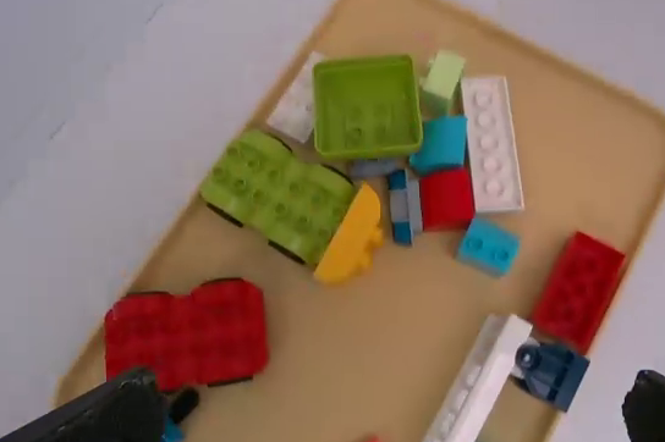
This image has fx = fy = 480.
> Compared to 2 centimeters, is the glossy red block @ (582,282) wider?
Yes.
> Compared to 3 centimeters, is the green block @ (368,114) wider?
Yes.
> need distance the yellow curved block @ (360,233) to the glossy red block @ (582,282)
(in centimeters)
13.6
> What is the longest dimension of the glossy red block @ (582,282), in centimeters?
6.4
